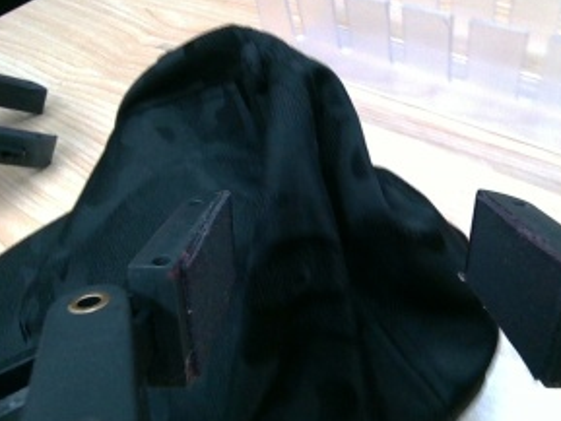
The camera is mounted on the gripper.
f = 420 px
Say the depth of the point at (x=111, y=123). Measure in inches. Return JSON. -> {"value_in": 12.5}
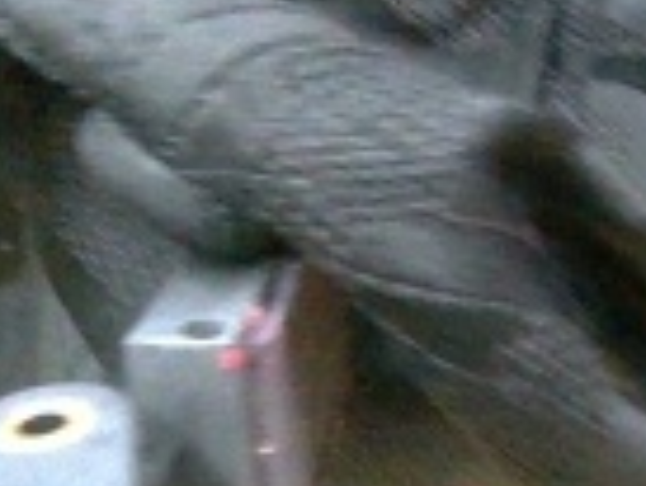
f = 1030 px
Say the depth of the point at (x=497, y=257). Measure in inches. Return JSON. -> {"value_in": 3.6}
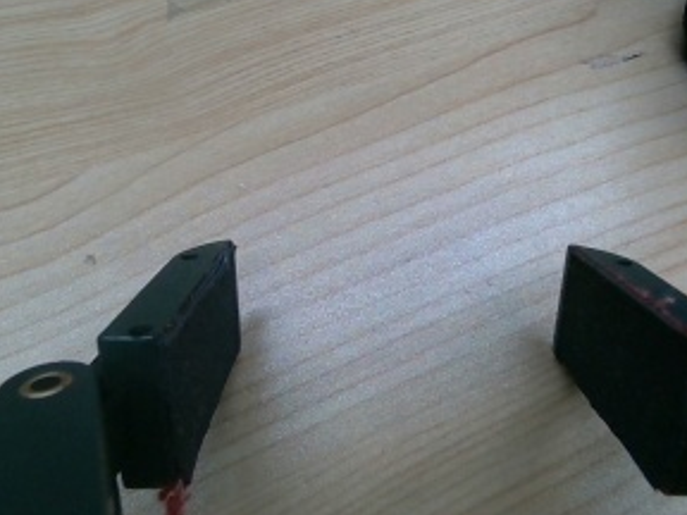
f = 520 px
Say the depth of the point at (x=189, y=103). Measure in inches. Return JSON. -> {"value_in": 5.5}
